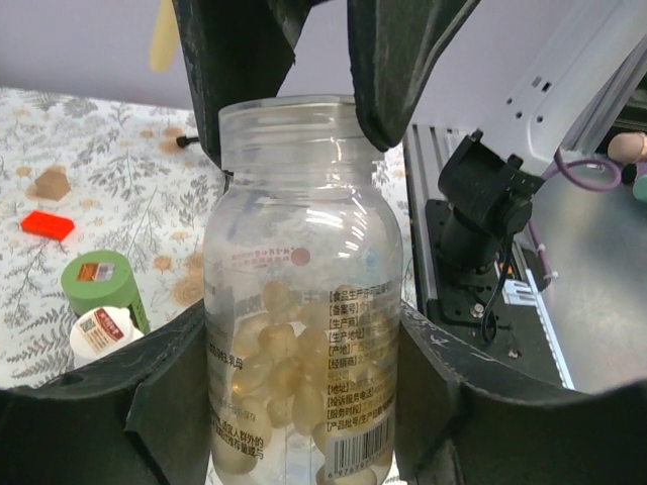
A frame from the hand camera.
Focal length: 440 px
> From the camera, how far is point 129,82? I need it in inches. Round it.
About 29 inches from the camera.
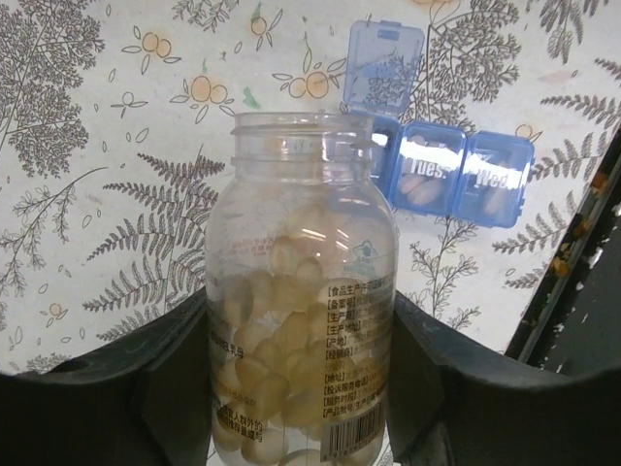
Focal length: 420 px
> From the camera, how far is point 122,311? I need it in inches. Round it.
About 9 inches from the camera.
